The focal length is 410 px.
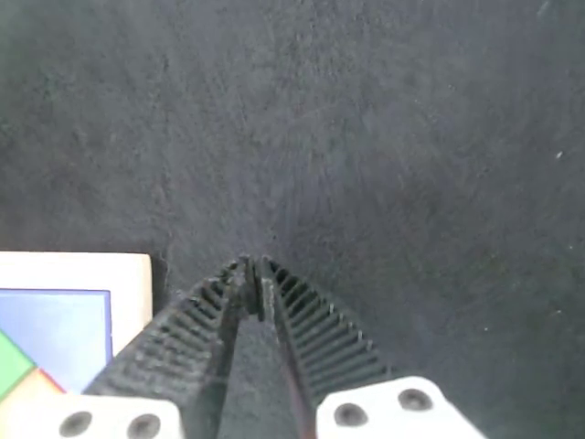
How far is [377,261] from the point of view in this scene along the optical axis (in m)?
0.138

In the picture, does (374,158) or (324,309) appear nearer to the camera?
(324,309)

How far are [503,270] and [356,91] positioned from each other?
76mm

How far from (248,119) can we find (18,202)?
0.083m

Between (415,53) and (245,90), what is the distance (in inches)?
2.20

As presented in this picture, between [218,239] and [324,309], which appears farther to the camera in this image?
[218,239]

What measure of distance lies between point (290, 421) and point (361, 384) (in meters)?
0.073

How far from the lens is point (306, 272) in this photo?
139 mm

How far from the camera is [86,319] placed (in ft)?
0.452

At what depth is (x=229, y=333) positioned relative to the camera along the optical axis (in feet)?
0.330

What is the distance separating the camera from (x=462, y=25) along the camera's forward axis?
133 millimetres

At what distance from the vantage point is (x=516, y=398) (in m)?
0.140

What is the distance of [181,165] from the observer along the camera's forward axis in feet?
0.454

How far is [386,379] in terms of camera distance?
8.3 cm

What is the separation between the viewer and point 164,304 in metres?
0.142

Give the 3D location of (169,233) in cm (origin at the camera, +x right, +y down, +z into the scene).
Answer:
(-4.0, 0.7, 14.0)

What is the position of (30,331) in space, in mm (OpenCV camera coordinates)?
(-86, 39, 139)

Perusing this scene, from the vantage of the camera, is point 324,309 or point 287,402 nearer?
point 324,309

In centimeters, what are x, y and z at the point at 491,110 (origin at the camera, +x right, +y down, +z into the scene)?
(6.6, -3.3, 13.4)

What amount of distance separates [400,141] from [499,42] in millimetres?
44

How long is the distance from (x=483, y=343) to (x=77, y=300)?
0.444 feet
